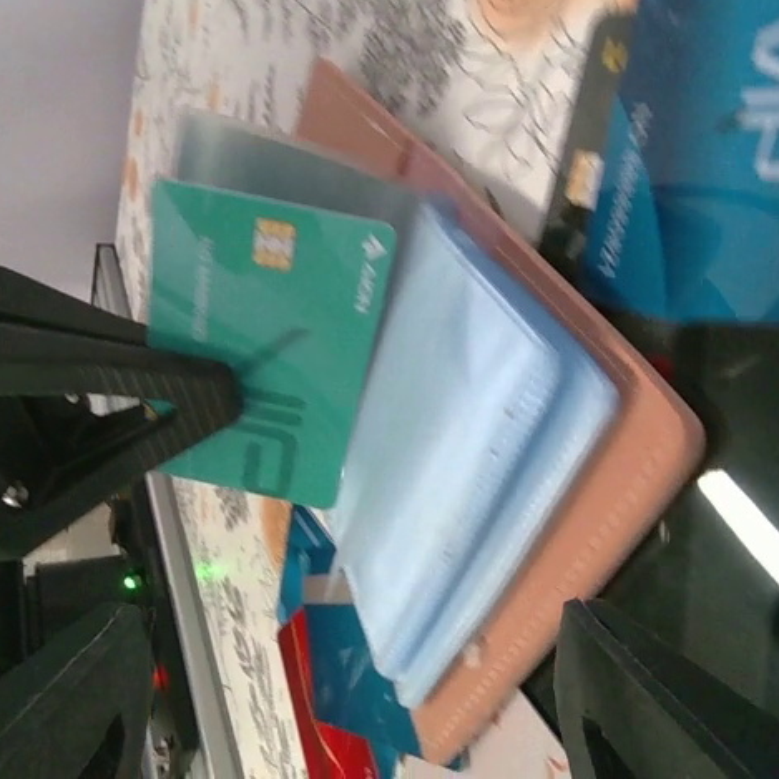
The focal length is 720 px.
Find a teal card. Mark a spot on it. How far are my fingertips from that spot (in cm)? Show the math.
Where the fingertips would meet: pixel (361, 640), depth ≈ 9.5 cm
Teal card: pixel (273, 268), depth ≈ 16.0 cm
Forward = object depth - fingertip depth = 16.0 - 9.5 = 6.5 cm
Right of the fingertips ≈ -1.8 cm
Down from the fingertips ≈ -6.0 cm
Total distance = sqrt(forward^2 + right^2 + down^2) = sqrt(6.5^2 + (-1.8)^2 + (-6.0)^2) = 9.0 cm
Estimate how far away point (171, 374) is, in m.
0.170
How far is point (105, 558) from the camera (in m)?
0.427
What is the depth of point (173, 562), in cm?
40.7
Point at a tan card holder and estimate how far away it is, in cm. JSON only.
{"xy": [635, 475], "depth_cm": 11.1}
